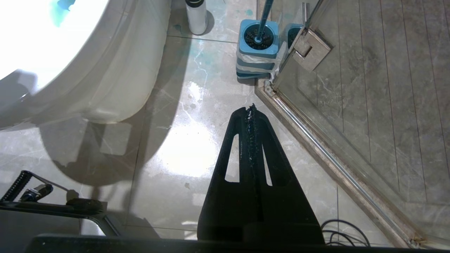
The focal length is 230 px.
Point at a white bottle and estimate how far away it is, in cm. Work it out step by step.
Position in the image: (194, 16)
Endpoints: (187, 17), (206, 16)
Span in the image = √((206 - 187)² + (17 - 16)²) = 19 px
Actual span ≈ 5.8 cm
Depth = focal length × actual span / span in the image = 230 × 5.8 / 19 = 70.2 cm
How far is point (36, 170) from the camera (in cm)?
63.1
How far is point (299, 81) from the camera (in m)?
0.544
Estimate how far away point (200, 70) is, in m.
0.743
